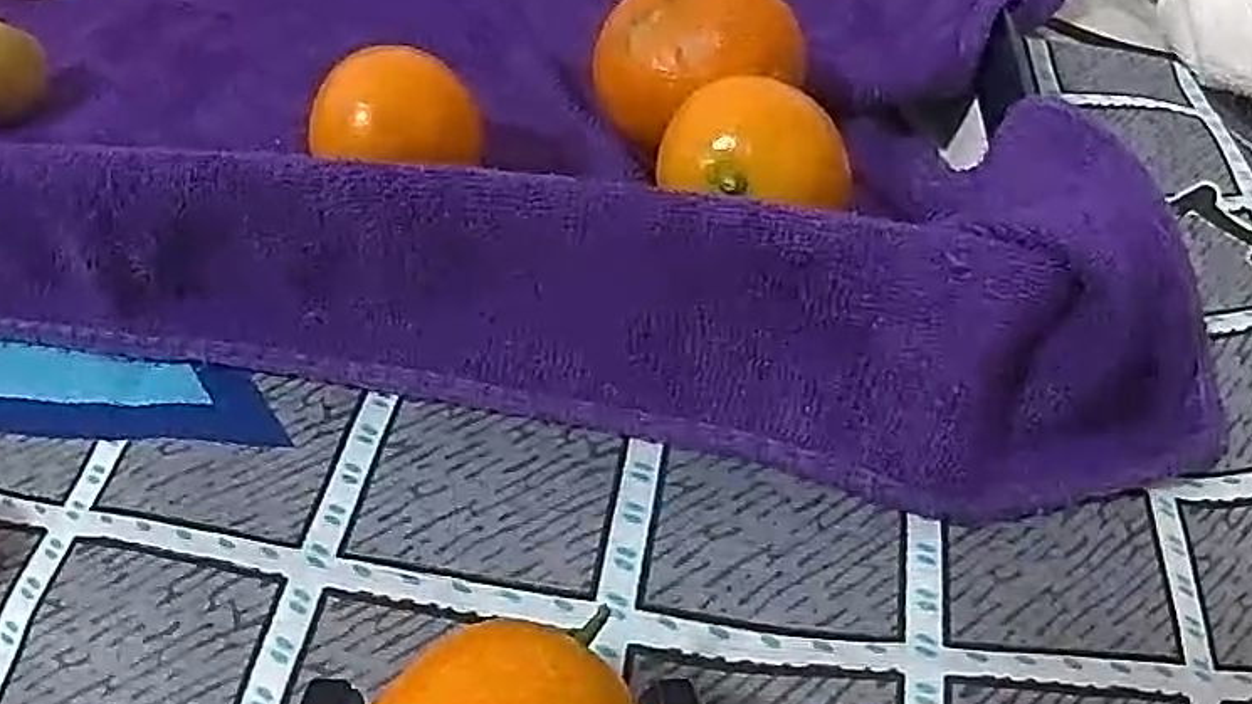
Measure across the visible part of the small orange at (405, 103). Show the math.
Real size: about 2.9 cm
Endpoints: (314, 100), (478, 107)
Size in the image = sqrt((478 - 314)^2 + (107 - 100)^2) = 164 px
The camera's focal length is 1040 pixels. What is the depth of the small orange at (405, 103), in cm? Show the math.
Depth = focal length * real size / size in the image = 1040 * 2.9 / 164 = 18.4 cm
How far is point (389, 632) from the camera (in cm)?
13.6
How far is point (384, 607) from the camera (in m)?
0.139
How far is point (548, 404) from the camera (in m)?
0.157
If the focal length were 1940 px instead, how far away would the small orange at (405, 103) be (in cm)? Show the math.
Depth = focal length * real size / size in the image = 1940 * 2.9 / 164 = 34.3 cm
